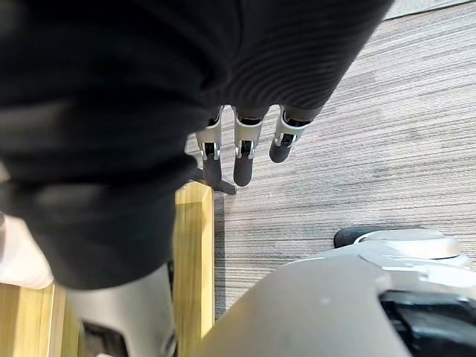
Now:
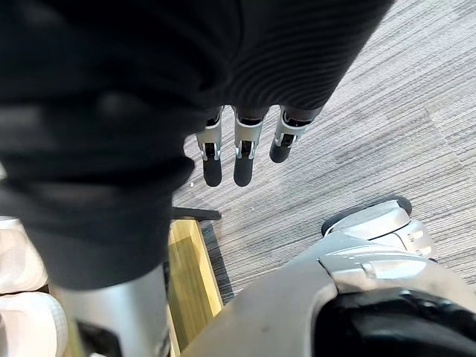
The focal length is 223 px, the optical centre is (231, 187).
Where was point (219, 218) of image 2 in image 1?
[234, 193]
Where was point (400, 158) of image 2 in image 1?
[440, 190]
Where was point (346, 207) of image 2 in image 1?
[366, 222]
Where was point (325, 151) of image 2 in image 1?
[365, 161]
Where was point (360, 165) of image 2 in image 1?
[396, 186]
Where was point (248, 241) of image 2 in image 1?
[255, 224]
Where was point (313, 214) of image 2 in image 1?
[331, 219]
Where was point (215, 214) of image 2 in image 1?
[231, 188]
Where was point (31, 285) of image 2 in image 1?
hidden
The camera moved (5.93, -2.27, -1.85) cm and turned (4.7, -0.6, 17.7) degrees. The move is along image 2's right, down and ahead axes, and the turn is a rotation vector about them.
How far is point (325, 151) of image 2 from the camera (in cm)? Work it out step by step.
Same point in image 1: (365, 161)
Lens distortion: small
Without the rotation = (365, 161) rotated by (-4.7, 0.6, -17.7) degrees = (355, 140)
Disparity in x = 355 - 325 = 30 px
Pixels from centre = 355 - 231 = 124 px
Depth = (focal length · move right - pixels from centre · move ahead) / disparity = (223 · 5.93 - 124 · (-1.85)) / 30 = (1322.39 - (-229.4)) / 30 = 1551.79 / 30 = 51.7 cm
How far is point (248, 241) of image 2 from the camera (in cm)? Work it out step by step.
Same point in image 1: (255, 224)
Lens distortion: small
Without the rotation = (255, 224) rotated by (-4.7, 0.6, -17.7) degrees = (271, 233)
Disparity in x = 271 - 248 = 23 px
Pixels from centre = 271 - 231 = 40 px
Depth = (focal length · move right - pixels from centre · move ahead) / disparity = (223 · 5.93 - 40 · (-1.85)) / 23 = (1322.39 - (-74)) / 23 = 1396.39 / 23 = 60.7 cm
